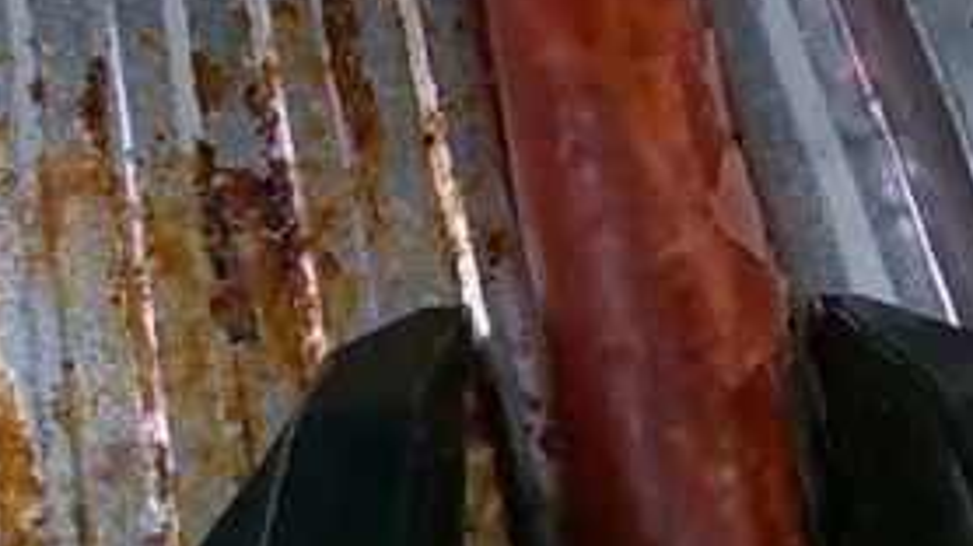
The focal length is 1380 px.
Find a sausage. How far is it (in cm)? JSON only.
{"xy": [638, 460], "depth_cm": 8.6}
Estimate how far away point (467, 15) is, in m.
0.122
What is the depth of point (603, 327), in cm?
9.0
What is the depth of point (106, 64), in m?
0.117
